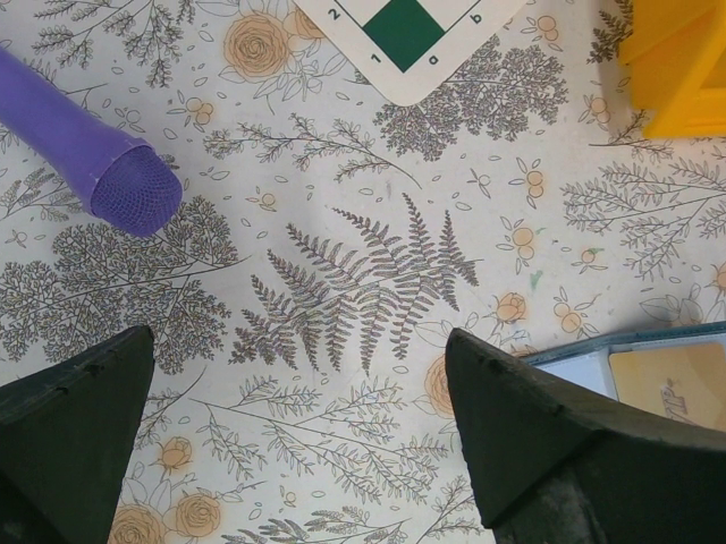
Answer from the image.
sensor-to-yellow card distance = 275 millimeters
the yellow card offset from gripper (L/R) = right 213 millimeters
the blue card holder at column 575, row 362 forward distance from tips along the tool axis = 64 millimeters
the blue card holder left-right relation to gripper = right
